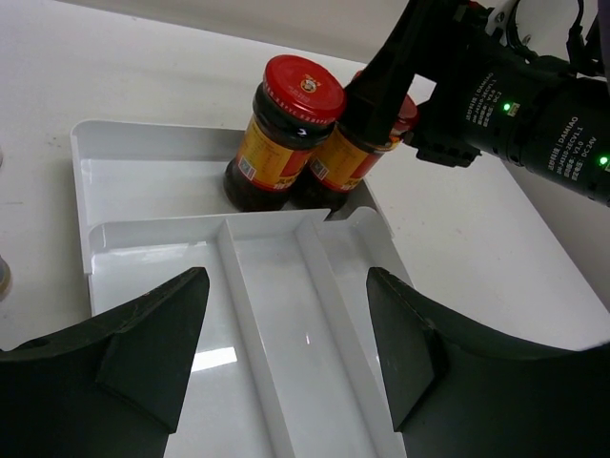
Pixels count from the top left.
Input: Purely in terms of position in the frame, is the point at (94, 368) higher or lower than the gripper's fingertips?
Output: lower
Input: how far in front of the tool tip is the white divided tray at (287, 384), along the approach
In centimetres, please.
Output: 1.1
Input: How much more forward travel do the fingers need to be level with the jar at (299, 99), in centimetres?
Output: 15.5
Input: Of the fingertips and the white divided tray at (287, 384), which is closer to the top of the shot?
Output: the fingertips
